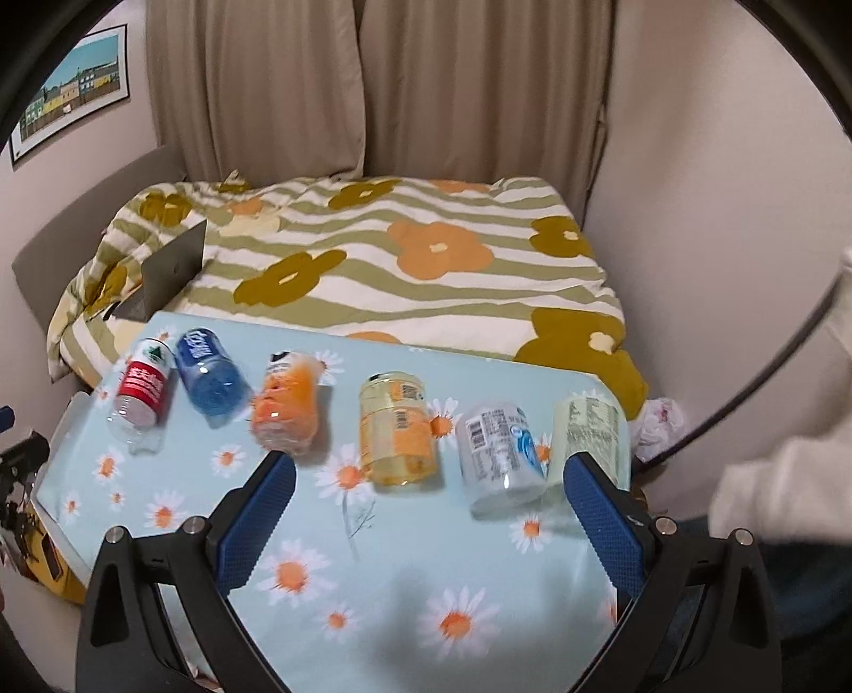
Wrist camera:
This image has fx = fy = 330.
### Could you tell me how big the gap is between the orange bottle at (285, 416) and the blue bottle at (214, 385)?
About 0.045 m.

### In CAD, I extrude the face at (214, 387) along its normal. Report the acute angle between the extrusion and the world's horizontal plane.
About 6°.

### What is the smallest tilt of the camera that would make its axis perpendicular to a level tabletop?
About 43°.

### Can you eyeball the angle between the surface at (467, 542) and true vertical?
About 90°.

